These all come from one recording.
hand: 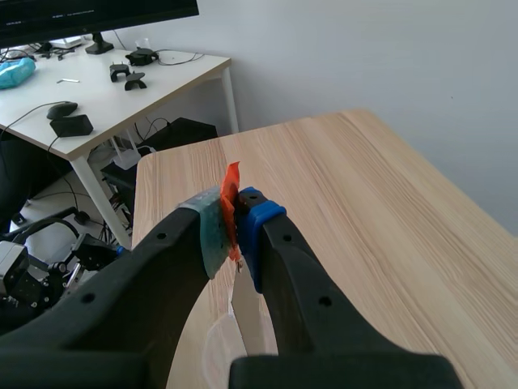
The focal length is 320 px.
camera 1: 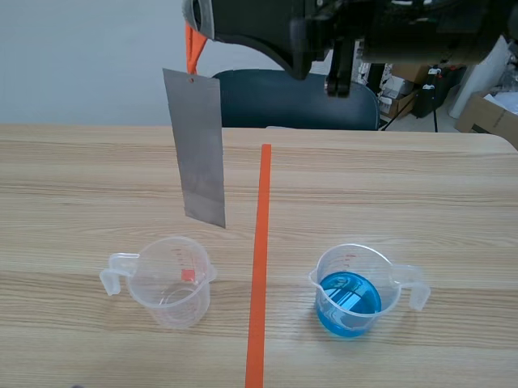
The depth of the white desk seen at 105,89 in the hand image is 44.0 inches.
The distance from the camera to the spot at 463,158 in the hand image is 38.2 inches.
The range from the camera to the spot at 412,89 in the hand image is 36.6 inches.
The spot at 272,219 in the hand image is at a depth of 4.0 inches.
